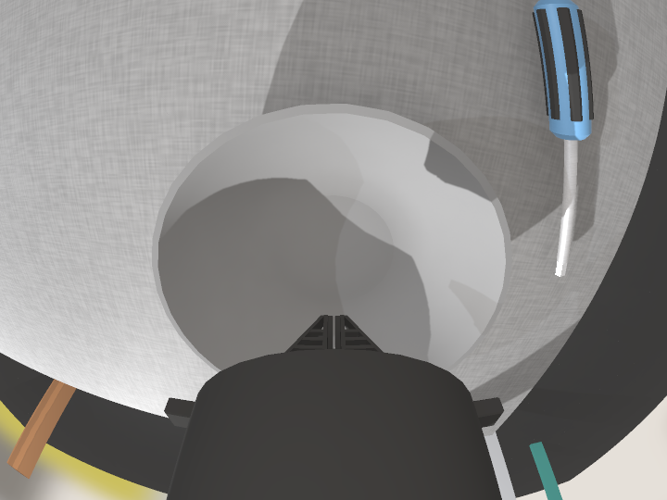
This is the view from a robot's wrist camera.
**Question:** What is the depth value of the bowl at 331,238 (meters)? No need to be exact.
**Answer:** approx. 0.16 meters

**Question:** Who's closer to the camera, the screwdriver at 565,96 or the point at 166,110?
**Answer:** the screwdriver at 565,96

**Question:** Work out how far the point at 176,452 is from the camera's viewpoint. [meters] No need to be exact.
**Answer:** approx. 2.04 meters

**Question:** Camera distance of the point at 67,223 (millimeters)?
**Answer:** approx. 157 millimeters

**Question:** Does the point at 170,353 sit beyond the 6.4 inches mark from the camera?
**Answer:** yep

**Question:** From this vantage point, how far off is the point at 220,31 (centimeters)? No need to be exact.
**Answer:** approx. 11 centimeters

